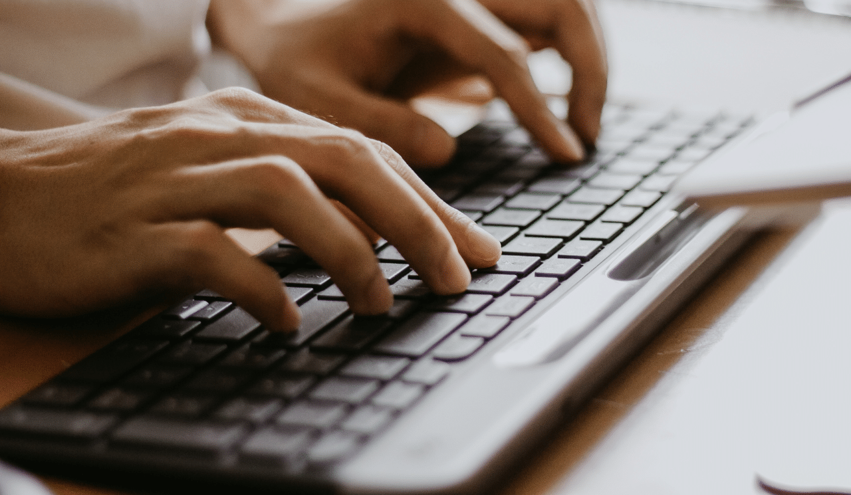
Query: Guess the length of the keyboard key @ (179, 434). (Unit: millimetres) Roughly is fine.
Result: Approximately 33 mm.
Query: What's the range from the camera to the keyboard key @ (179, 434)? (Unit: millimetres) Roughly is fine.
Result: Approximately 308 mm.
